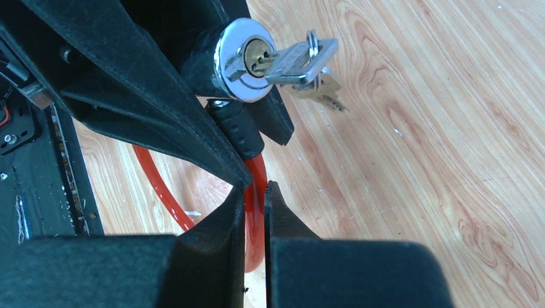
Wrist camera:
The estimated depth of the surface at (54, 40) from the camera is 9 cm.
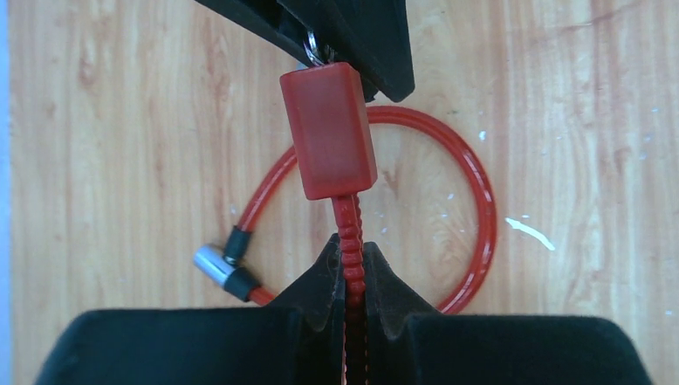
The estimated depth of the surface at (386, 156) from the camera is 28 cm.
